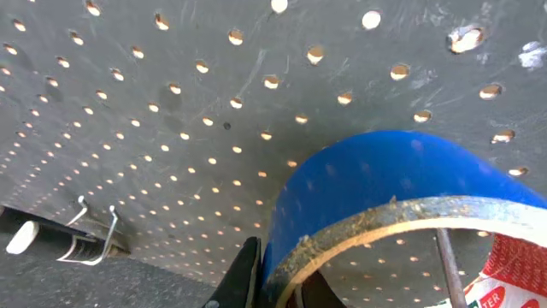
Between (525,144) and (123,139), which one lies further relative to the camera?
(123,139)

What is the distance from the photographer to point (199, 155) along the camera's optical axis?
0.142m

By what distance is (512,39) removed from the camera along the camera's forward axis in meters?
0.073

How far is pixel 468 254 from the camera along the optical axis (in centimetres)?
12.6

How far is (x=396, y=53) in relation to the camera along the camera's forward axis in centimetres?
8.3

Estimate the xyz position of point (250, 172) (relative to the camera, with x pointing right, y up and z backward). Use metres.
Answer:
(-0.011, -0.008, -0.141)

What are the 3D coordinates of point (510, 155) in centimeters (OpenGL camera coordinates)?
(8.4, 0.1, -9.7)

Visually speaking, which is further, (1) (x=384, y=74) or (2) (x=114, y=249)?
(2) (x=114, y=249)

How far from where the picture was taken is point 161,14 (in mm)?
93

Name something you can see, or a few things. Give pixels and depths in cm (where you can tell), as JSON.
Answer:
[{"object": "thin metal peg", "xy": [446, 260]}, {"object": "pegboard", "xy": [172, 128], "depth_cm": 13.3}, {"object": "blue tape roll", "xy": [376, 183], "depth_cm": 7.0}]

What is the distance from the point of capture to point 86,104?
0.447ft

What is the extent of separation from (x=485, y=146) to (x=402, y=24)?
2.17 inches

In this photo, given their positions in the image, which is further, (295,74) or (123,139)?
(123,139)

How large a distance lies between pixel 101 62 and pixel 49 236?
111 millimetres

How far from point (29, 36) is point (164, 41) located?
0.207ft

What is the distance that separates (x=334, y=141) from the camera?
11.4 centimetres

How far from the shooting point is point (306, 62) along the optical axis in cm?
9.2

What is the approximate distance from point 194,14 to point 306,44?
3.8cm
